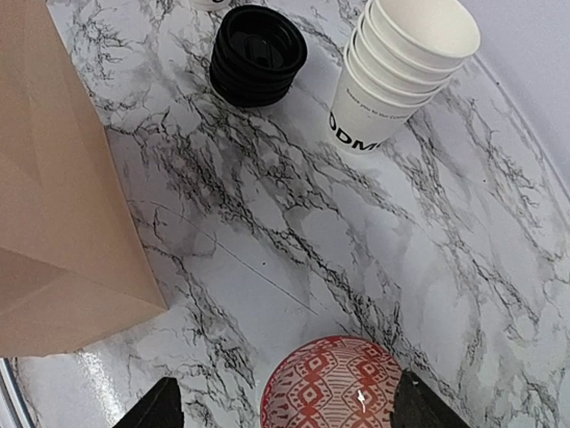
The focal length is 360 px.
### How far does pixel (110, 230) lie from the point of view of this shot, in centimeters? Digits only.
20

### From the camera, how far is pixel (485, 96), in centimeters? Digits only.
44

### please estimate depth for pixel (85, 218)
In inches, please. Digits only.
6

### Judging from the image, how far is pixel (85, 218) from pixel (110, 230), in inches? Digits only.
2

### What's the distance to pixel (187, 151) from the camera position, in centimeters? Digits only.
35

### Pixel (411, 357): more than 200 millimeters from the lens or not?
Yes.

